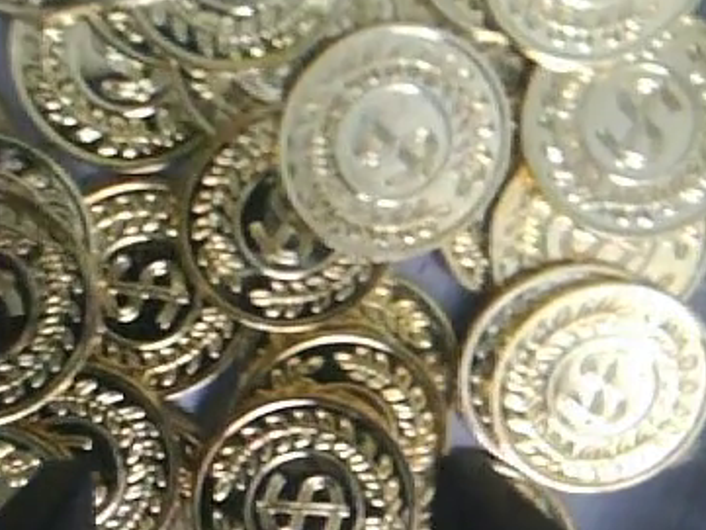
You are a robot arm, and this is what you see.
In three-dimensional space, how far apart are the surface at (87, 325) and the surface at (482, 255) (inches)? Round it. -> 2 in
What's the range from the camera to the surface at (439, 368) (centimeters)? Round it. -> 15 cm
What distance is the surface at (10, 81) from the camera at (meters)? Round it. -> 0.13 m
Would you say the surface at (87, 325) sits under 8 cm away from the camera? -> no
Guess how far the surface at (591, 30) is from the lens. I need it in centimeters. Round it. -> 14 cm
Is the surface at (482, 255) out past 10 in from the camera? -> no
